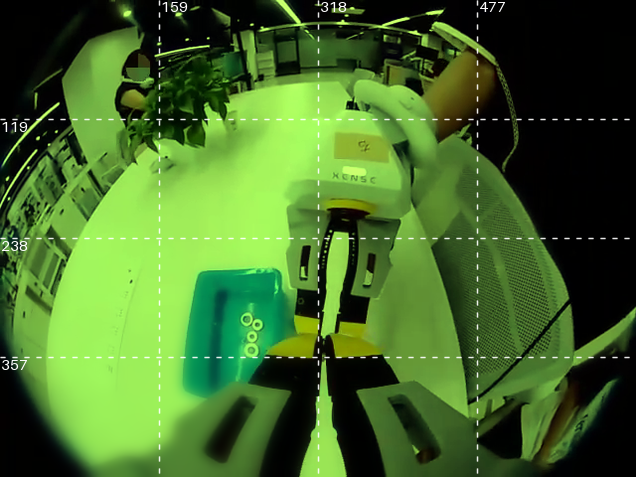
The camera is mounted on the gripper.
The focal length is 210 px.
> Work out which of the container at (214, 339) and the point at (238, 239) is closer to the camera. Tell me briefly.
Should be the container at (214, 339).
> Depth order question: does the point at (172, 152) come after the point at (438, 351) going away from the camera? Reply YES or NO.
YES
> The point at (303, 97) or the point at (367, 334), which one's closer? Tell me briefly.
The point at (367, 334) is closer to the camera.
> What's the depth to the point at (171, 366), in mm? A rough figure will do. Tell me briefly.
The depth is 211 millimeters.
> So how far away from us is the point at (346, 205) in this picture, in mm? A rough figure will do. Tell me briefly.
Roughly 96 millimeters from the viewpoint.
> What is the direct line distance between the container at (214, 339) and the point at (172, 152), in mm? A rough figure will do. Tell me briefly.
Around 646 millimeters, point to point.
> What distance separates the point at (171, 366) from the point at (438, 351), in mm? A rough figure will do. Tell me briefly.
Around 387 millimeters.
